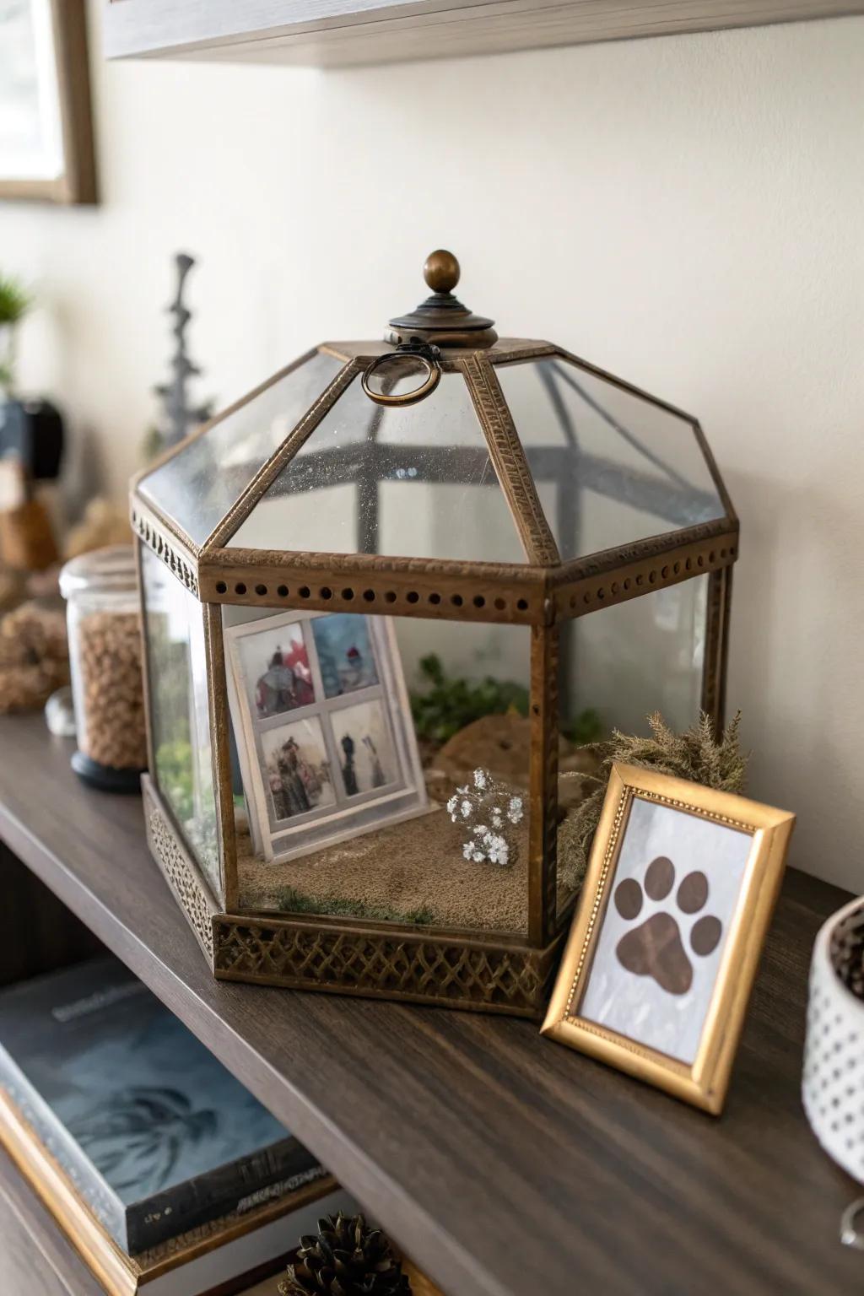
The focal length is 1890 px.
- How far do you reckon the green foliage sprig located at (478,703) is from the glass storage jar located at (106,667), in millimetres? A rough figure will do.
- 221 millimetres
- what depth is the dried cedar sprig located at (662,759) at
(in millimetres) A rough figure will do.
- 869 millimetres
- What is the depth value of the green foliage sprig located at (478,703), in millimetres? A rough figure will do.
- 1081 millimetres
- Measure the white dried flower sprig located at (488,819) to the spot at (857,767), straight line. (in millimetres) A rough figure will do.
- 194 millimetres
- Say the depth of the spot at (769,1002). (in millimetres) A rough figure will do.
- 871 millimetres
- Need depth of the glass storage jar from the camera. (in millimetres) A rough figure will do.
- 1111 millimetres
- For this image, determine the depth of the white dried flower sprig located at (488,819). (in millimetres) A rough figure will do.
- 909 millimetres
- The spot at (265,594) — depth, in millimetres? A rough figure will do.
- 839 millimetres
